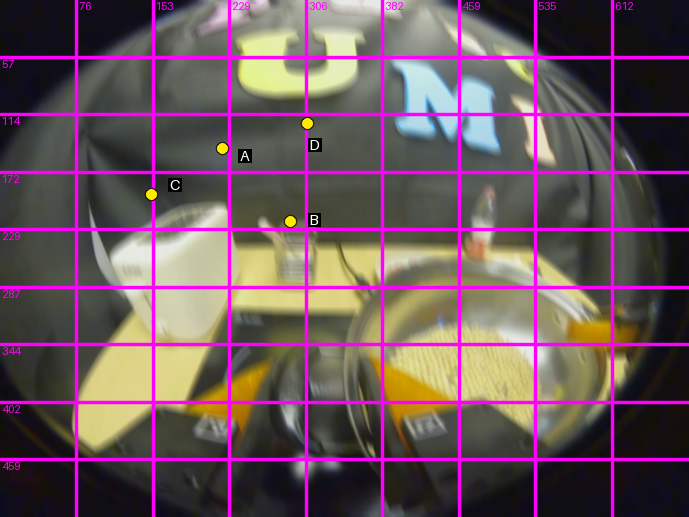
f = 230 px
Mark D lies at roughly 450 mm from the camera.
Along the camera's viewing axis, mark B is 571 mm out.
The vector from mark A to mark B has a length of 277 mm.
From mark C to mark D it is 463 mm.
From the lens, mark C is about 433 mm away.
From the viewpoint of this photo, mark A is 435 mm away.
